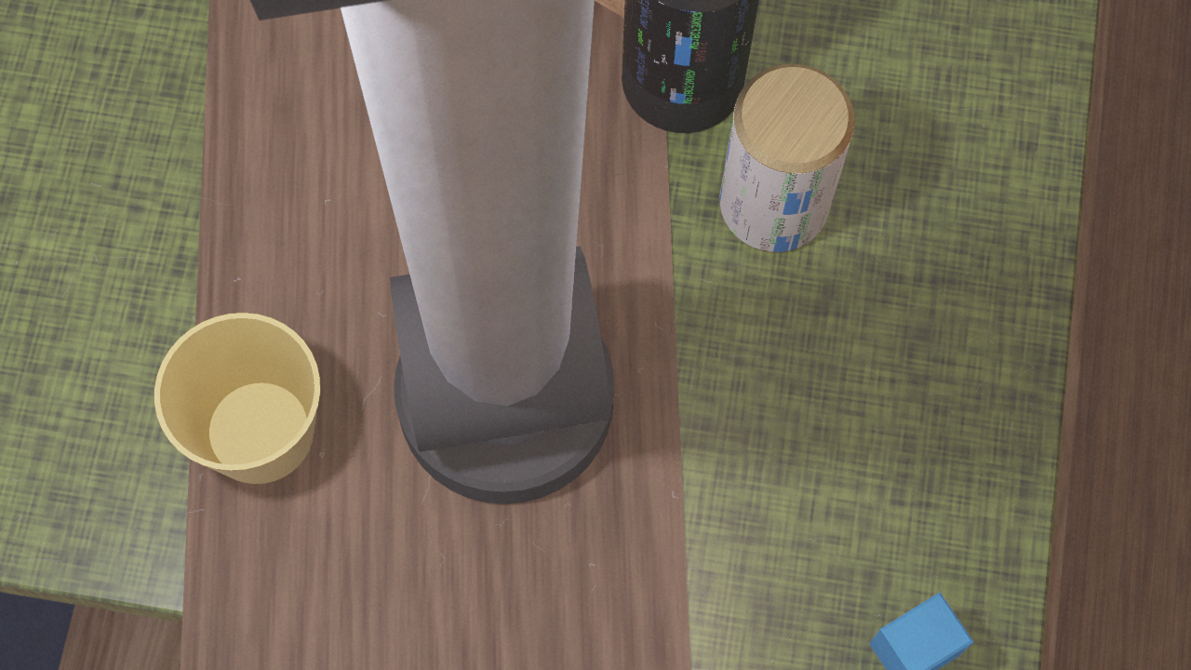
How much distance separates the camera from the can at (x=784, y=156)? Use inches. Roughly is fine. The camera depth at the can at (x=784, y=156) is 41 inches.
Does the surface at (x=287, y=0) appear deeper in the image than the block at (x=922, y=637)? No
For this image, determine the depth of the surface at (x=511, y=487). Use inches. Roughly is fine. Relative to the camera, the surface at (x=511, y=487) sits at a depth of 42 inches.
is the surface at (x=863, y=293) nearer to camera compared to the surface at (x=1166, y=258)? Yes
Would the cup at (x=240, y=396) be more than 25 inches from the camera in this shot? Yes
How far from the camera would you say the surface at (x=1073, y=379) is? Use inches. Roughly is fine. The range from the camera to the surface at (x=1073, y=379) is 83 inches.
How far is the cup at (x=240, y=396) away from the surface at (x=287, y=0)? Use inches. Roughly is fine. Going straight from the cup at (x=240, y=396) to the surface at (x=287, y=0) covers 28 inches.
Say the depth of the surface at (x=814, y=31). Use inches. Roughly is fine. Along the camera's viewing axis, the surface at (x=814, y=31) is 47 inches out.
